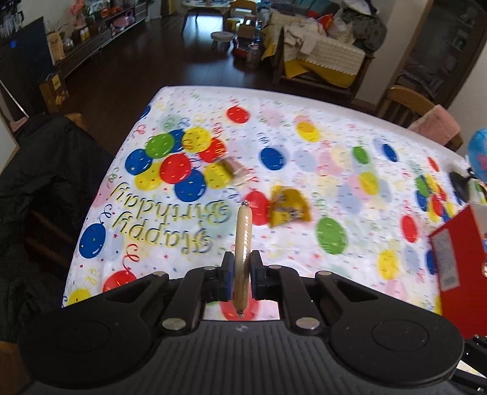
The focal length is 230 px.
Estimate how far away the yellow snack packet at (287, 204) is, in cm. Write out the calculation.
True span: about 4.2 cm
Edges: (284, 186), (290, 221)
Span in the image = sqrt((290 - 284)^2 + (221 - 186)^2) = 36 px
Depth = focal length * true span / span in the image = 230 * 4.2 / 36 = 26.8 cm
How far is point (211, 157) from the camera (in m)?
0.32
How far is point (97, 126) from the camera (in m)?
1.32
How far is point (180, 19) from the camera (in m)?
2.93
